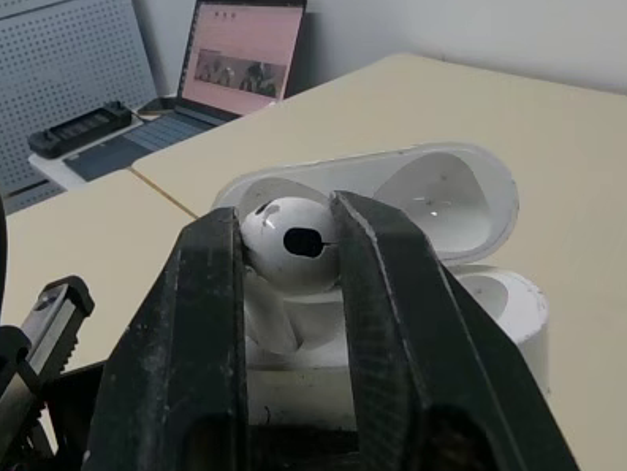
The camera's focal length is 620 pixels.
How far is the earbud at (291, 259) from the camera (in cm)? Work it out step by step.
Actual size ≈ 1.5 cm
Edge pixels: (283, 199), (297, 295)
Apparent size = √((297 - 283)² + (295 - 199)²) = 97 px
Depth = focal length · actual size / apparent size = 620 · 1.5 / 97 = 9.6 cm
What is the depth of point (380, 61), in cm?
84.6
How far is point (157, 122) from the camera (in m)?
1.150
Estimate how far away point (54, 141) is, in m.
1.103
